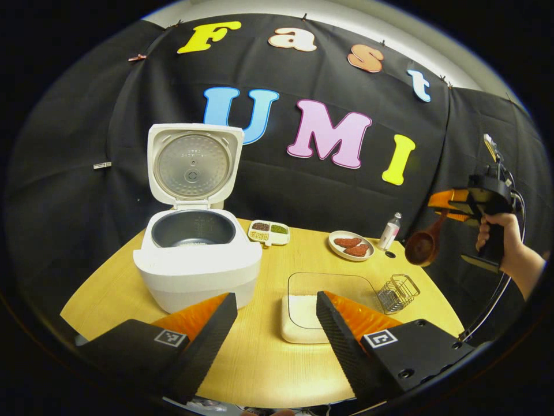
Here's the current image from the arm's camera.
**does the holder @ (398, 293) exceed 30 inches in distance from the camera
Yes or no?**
No.

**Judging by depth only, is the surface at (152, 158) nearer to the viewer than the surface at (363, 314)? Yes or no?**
No.

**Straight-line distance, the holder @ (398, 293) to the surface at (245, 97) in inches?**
38.1 inches.

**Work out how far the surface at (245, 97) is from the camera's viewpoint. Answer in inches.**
26.0 inches.

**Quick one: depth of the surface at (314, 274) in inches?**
21.1 inches.

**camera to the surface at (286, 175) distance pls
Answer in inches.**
31.9 inches.

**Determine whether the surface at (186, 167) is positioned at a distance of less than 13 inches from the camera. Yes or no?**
No.

